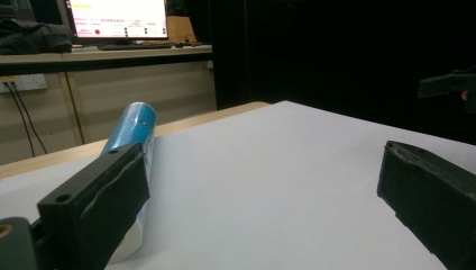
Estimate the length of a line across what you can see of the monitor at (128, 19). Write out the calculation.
Physical span ≈ 47.6 cm
Edge pixels: (73, 19), (166, 19)
Span in pixels = 166 − 73 = 93 px
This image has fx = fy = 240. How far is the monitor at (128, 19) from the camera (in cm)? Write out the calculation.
Distance = focal length × physical span ÷ span in pixels = 240 × 47.6 ÷ 93 = 122.8 cm
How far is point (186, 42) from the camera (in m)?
1.648
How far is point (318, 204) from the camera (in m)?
0.281
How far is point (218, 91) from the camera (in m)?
1.482
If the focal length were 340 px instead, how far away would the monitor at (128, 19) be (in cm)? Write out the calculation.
Distance = focal length × physical span ÷ span in pixels = 340 × 47.6 ÷ 93 = 174.0 cm
